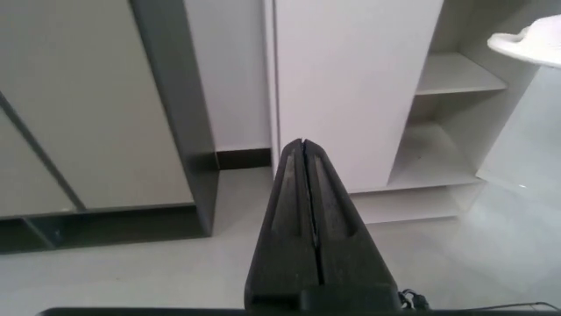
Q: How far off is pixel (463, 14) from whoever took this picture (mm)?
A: around 743 millimeters
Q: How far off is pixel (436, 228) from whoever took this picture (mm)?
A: around 825 millimeters
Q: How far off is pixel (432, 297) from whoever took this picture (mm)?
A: around 689 millimeters
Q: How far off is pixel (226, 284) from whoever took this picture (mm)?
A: around 707 millimeters
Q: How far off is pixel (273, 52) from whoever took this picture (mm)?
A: around 487 millimeters
